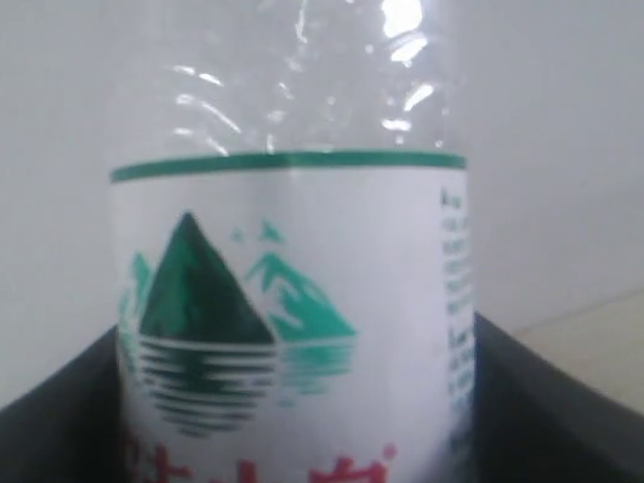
Find the distance between the surface at (491, 54) and the camera. Report lengths in centimetres. Roughly is fine. Tell me briefly.
Looks like 40 cm.
Distance of the surface at (503, 115) from camera < 30 cm? Reply YES or NO.
NO
The surface at (599, 151) from the surface at (576, 11), distance? Report lengths in centimetres. Roughly is fine. Answer in a sentence.
The distance is about 14 cm.
Say the depth of the surface at (576, 11). Report lengths in centimetres. Roughly is fine. Tell me briefly.
Approximately 39 cm.
From where the camera is, is the surface at (599, 270) the more distant one compared to the surface at (599, 151)? Reply YES or NO.
YES
Say the depth of the surface at (70, 187). Report lengths in centimetres. Roughly is fine. Answer in a sentence.
The surface at (70, 187) sits about 40 cm away.
What distance separates the surface at (36, 249) from the camera? Report lengths in centimetres. Roughly is fine. Answer in a sentence.
The depth is 43 cm.
